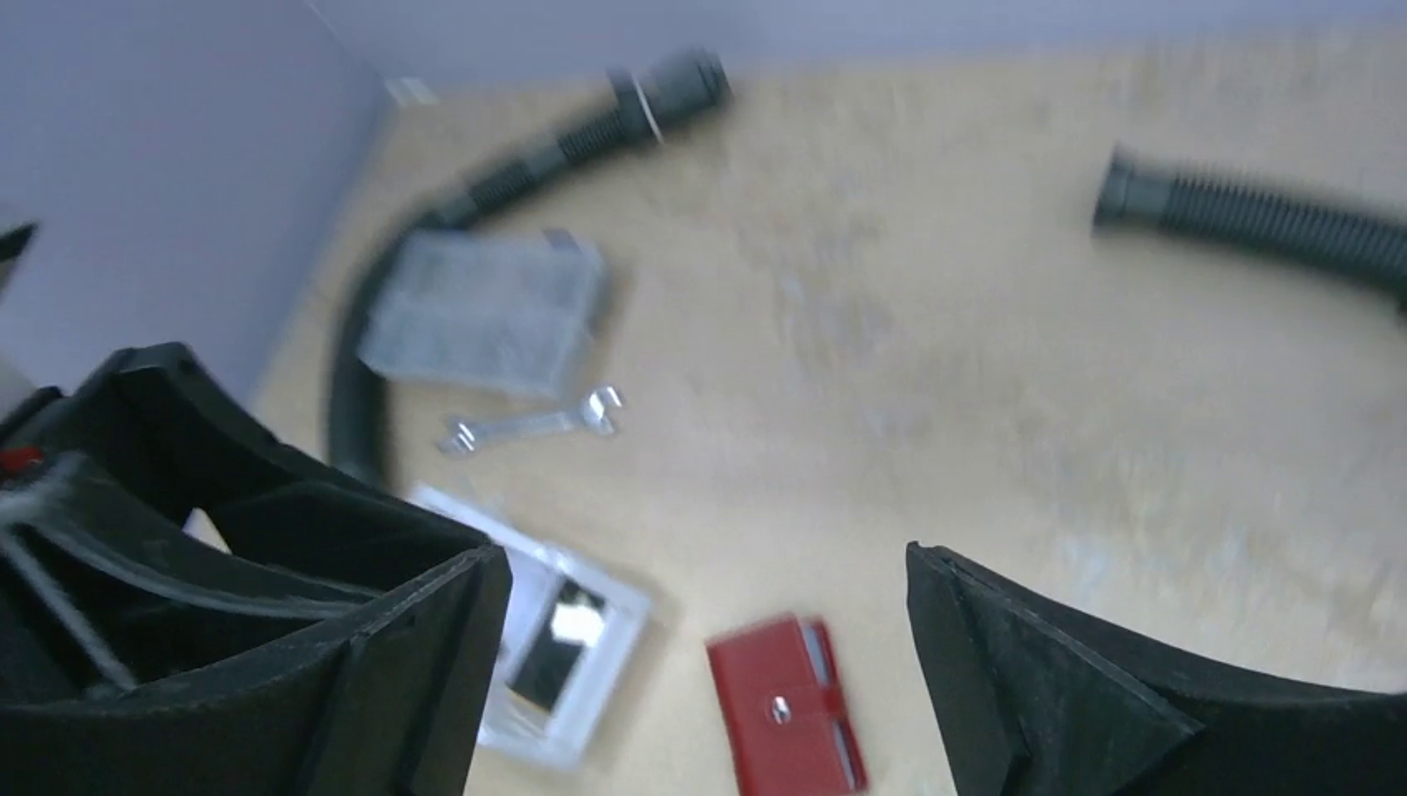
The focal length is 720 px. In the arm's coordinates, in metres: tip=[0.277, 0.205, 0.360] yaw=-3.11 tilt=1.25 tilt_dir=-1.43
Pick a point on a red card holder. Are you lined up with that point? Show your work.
Red card holder: pixel (769, 662)
Going straight down, the gripper lands at: (893, 722)
Error right in the picture ≈ -0.073 m
Error up in the picture ≈ 0.037 m
Picture right, in the arm's axes = (cos(yaw), sin(yaw)) = (cos(-3.11), sin(-3.11)) = (-1.000, -0.032)
Picture up, in the arm's axes = (-sin(yaw), cos(yaw)) = (0.032, -1.000)
Move = error right × picture right + error up × picture up = -0.073 × (-1.000, -0.032) + 0.037 × (0.032, -1.000) = (0.074, -0.035) m
New position = tip + move = (0.277, 0.205) + (0.074, -0.035) = (0.351, 0.170) m
Distance to move = √(0.074² + (-0.035)²) = 0.082 m
Lined up (within 0.02 m)? 0.082 ≥ 0.02, so no
